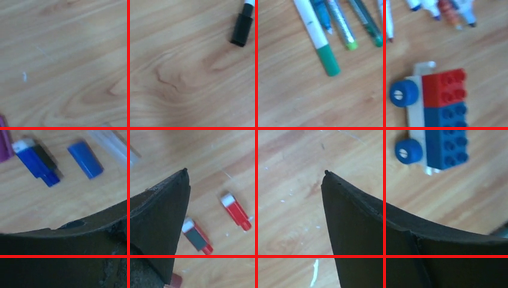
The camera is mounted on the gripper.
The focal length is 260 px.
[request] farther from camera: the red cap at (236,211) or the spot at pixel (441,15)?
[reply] the spot at pixel (441,15)
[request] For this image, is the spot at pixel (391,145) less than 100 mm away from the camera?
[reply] no
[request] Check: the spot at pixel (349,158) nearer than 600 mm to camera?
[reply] yes
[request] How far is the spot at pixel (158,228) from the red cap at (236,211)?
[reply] 147 mm
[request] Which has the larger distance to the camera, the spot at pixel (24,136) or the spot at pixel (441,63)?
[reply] the spot at pixel (441,63)
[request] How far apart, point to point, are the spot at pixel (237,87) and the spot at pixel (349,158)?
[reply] 141 mm
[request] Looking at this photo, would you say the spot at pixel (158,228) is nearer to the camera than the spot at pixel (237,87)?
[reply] yes
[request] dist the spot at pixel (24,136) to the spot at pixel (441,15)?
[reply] 414 mm
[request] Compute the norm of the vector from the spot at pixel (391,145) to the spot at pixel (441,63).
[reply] 110 mm
